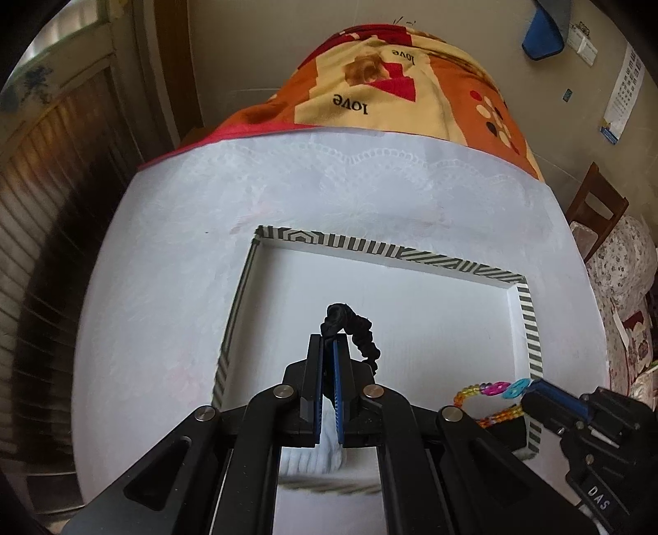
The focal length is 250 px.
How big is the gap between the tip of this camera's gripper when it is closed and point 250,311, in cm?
12.3

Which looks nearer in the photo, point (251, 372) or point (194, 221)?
point (251, 372)

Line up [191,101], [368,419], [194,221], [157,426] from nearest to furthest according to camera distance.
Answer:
[368,419] → [157,426] → [194,221] → [191,101]

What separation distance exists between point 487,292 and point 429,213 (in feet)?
0.42

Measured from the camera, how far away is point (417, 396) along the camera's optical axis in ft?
0.70

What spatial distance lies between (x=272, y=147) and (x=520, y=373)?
0.41 metres

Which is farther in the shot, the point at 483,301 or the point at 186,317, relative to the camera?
the point at 483,301

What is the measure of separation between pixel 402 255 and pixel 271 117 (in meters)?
0.25

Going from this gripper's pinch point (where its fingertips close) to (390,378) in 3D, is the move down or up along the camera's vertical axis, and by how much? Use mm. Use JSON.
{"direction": "down", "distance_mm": 62}

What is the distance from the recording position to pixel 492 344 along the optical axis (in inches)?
9.69

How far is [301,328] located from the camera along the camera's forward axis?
233mm

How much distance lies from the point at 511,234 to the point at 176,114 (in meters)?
0.74

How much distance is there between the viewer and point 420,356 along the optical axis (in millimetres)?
233

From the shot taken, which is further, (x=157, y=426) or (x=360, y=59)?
(x=360, y=59)

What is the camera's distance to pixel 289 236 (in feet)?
0.82

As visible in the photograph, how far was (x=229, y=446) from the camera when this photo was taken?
0.214ft

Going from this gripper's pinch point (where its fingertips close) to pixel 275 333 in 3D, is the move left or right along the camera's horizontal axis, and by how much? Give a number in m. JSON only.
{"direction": "left", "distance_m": 0.050}

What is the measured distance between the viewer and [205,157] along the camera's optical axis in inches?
10.71

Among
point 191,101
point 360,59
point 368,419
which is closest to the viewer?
point 368,419

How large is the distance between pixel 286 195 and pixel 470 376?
0.946ft

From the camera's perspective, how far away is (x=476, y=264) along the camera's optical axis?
0.826ft

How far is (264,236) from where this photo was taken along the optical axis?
0.826ft

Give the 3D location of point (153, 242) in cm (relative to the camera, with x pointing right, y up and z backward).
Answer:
(-21.2, 4.0, -25.1)

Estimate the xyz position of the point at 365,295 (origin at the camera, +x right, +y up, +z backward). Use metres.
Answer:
(0.037, -0.020, -0.256)

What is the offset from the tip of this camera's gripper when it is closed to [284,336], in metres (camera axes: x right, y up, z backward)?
(-0.041, -0.021, -0.097)

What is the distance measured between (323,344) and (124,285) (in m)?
0.26

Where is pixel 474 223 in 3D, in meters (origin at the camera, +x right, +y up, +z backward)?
(0.201, 0.073, -0.304)
